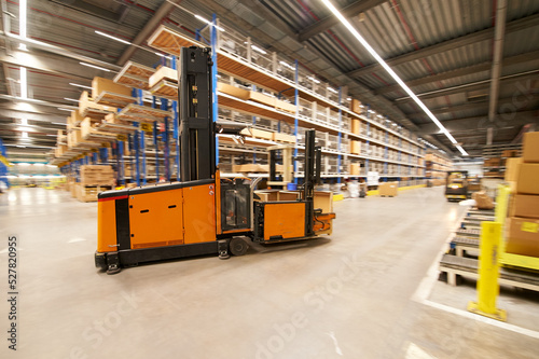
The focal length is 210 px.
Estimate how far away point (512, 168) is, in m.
2.357
